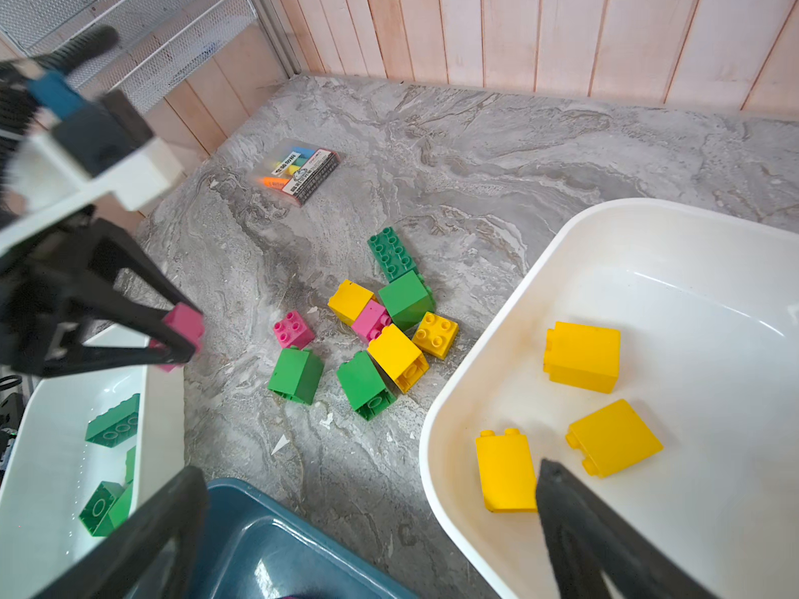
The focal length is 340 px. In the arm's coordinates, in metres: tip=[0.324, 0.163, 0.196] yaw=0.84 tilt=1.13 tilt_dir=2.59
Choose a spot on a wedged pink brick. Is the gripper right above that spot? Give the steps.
Wedged pink brick: at (372, 322)
Where the gripper would land: (439, 515)
Gap right in the image ≈ -0.048 m
Gap up in the image ≈ 0.144 m
Image right, in the arm's axes = (cos(yaw), sin(yaw)) = (cos(0.84), sin(0.84)) = (0.667, 0.745)
Image up, in the arm's axes = (-sin(yaw), cos(yaw)) = (-0.745, 0.667)
Move = gap right × image right + gap up × image up = -0.048 × (0.667, 0.745) + 0.144 × (-0.745, 0.667) = (-0.139, 0.060) m
New position = tip + move = (0.324, 0.163) + (-0.139, 0.060) = (0.185, 0.223) m
Length of the move = √((-0.139)² + 0.060²) = 0.151 m
Lined up (within 0.02 m)? 0.151 ≥ 0.02, so no
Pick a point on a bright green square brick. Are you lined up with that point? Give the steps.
Bright green square brick: at (358, 376)
Where the gripper would land: (439, 515)
Gap right in the image ≈ -0.062 m
Gap up in the image ≈ 0.098 m
Image right, in the arm's axes = (cos(yaw), sin(yaw)) = (cos(0.84), sin(0.84)) = (0.667, 0.745)
Image up, in the arm's axes = (-sin(yaw), cos(yaw)) = (-0.745, 0.667)
Move = gap right × image right + gap up × image up = -0.062 × (0.667, 0.745) + 0.098 × (-0.745, 0.667) = (-0.114, 0.019) m
New position = tip + move = (0.324, 0.163) + (-0.114, 0.019) = (0.210, 0.182) m
Length of the move = √((-0.114)² + 0.019²) = 0.116 m
Lined up (within 0.02 m)? 0.116 ≥ 0.02, so no
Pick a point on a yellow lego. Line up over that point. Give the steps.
Yellow lego: at (611, 435)
Where the gripper would land: (439, 515)
Gap right in the image ≈ 0.106 m
Gap up in the image ≈ 0.040 m
Image right, in the arm's axes = (cos(yaw), sin(yaw)) = (cos(0.84), sin(0.84)) = (0.667, 0.745)
Image up, in the arm's axes = (-sin(yaw), cos(yaw)) = (-0.745, 0.667)
Move = gap right × image right + gap up × image up = 0.106 × (0.667, 0.745) + 0.040 × (-0.745, 0.667) = (0.041, 0.106) m
New position = tip + move = (0.324, 0.163) + (0.041, 0.106) = (0.365, 0.269) m
Length of the move = √(0.041² + 0.106²) = 0.114 m
Lined up before the move (within 0.02 m)? 0.114 ≥ 0.02, so no
